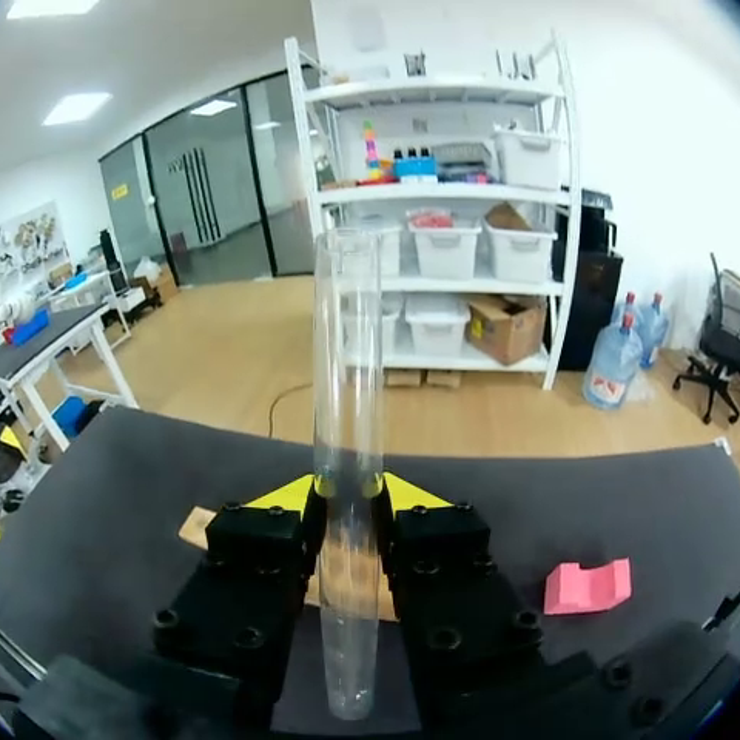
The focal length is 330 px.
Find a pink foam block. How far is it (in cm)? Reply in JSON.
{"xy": [574, 589], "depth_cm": 18.1}
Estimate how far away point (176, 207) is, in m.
3.231
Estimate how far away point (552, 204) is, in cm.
142.1
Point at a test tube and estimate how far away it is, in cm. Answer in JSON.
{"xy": [347, 269], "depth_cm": 10.7}
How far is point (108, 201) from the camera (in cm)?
329.4
